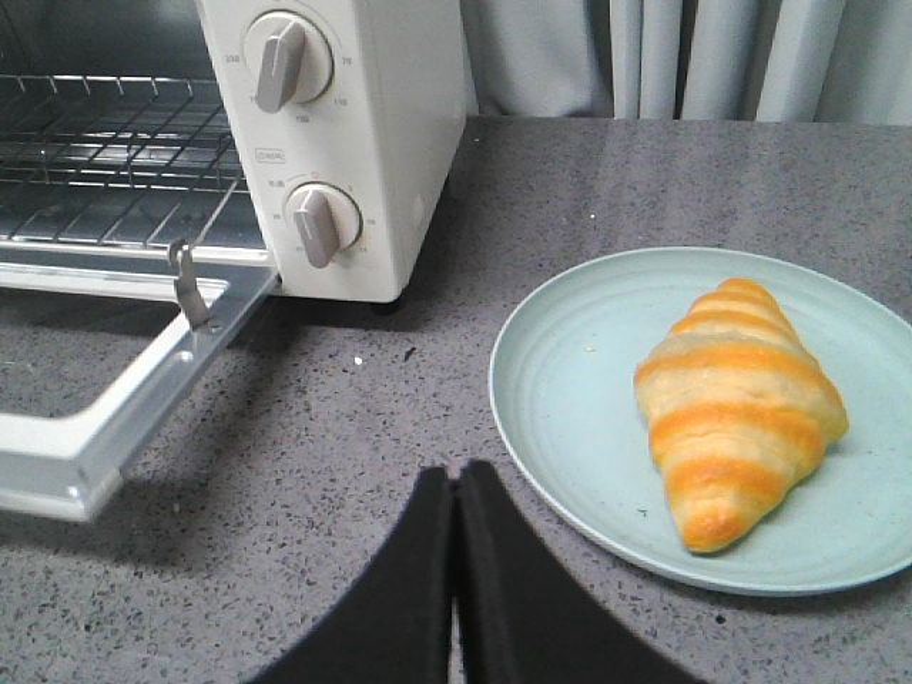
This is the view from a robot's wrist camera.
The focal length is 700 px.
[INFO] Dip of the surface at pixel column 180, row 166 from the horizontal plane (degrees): 5
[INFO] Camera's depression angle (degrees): 42
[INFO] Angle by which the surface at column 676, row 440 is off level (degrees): 47
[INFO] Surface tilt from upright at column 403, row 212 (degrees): 1
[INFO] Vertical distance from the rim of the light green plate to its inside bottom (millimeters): 22
